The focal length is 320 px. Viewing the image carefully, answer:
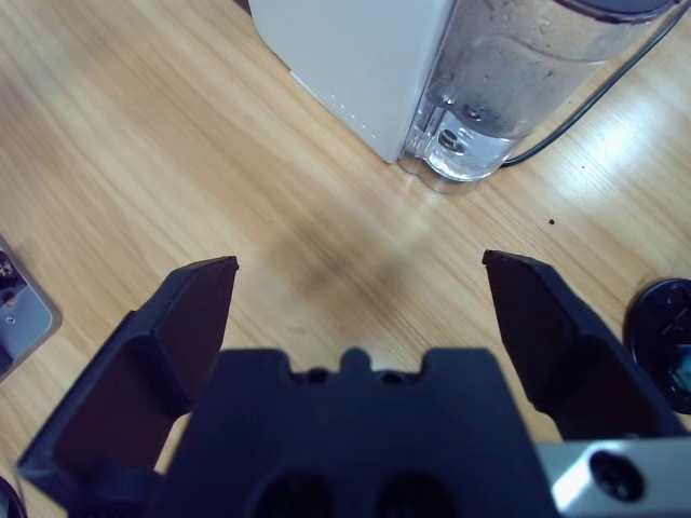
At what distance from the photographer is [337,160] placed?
0.904ft

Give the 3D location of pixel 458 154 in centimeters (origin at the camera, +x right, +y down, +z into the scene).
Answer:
(7.1, -8.2, 22.1)

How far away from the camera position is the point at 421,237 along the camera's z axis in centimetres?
26.8

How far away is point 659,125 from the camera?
302mm

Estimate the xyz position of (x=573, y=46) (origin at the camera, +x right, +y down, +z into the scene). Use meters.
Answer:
(0.088, -0.092, 0.126)

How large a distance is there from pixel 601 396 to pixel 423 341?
0.610ft

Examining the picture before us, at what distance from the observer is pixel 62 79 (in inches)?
10.76

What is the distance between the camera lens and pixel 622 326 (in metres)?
0.264

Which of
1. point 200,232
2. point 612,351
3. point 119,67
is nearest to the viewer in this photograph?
point 612,351

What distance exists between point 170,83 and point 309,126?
5.05 inches

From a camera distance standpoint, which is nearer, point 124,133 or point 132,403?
point 132,403

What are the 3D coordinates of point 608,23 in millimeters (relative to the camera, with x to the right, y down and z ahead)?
(94, -93, 114)

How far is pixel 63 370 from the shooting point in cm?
23.1

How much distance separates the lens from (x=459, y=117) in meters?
0.190

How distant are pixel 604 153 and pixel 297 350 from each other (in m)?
0.325

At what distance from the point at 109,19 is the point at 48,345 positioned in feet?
0.970

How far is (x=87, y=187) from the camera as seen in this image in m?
0.257

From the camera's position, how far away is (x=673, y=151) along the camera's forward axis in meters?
0.297

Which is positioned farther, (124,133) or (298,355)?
(124,133)

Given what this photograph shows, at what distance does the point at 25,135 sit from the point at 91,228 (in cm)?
11.0

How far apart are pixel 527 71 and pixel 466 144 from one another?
0.063 metres

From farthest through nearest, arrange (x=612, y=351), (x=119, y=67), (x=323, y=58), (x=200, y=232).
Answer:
(x=119, y=67) → (x=200, y=232) → (x=323, y=58) → (x=612, y=351)

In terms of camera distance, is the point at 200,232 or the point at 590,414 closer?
the point at 590,414
